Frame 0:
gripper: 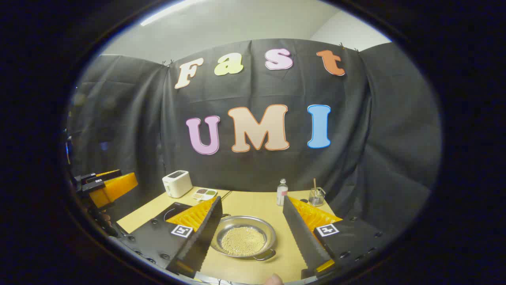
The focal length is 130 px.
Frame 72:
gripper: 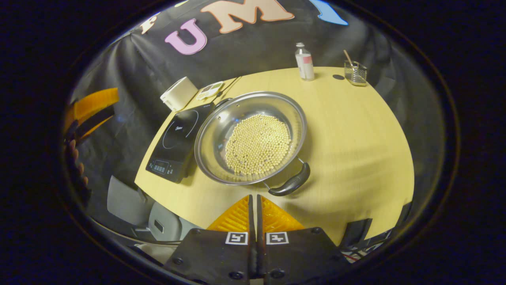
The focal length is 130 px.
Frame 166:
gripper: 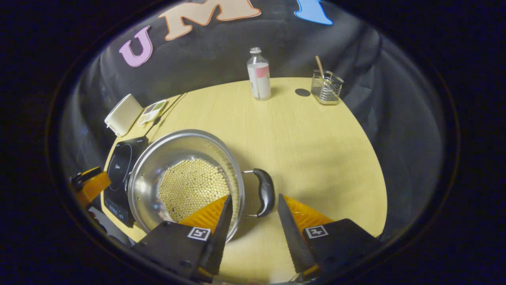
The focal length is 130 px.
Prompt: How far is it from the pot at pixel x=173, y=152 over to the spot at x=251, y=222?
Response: Around 9.7 in.

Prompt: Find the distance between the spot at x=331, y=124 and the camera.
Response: Around 12.4 in.

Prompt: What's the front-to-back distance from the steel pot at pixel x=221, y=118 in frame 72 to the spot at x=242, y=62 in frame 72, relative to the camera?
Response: Around 7.3 in.

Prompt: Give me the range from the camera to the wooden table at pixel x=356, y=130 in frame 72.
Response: Around 10.4 in.

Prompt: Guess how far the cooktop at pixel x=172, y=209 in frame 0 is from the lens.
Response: Around 18.5 in.

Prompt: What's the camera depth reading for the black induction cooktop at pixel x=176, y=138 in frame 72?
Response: Around 15.3 in.

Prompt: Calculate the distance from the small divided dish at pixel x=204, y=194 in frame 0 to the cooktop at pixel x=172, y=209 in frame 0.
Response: Around 11.7 in.

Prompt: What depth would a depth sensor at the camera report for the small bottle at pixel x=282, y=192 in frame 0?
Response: Around 25.8 in.

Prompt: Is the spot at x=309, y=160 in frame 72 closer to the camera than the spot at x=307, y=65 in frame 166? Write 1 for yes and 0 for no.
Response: 1

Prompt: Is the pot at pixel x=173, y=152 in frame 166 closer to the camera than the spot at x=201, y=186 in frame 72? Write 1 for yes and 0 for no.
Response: 1

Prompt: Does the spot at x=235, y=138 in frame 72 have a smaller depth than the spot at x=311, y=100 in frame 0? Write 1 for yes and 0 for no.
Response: 1

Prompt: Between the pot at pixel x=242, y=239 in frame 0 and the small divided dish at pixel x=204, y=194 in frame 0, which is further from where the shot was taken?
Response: The small divided dish.

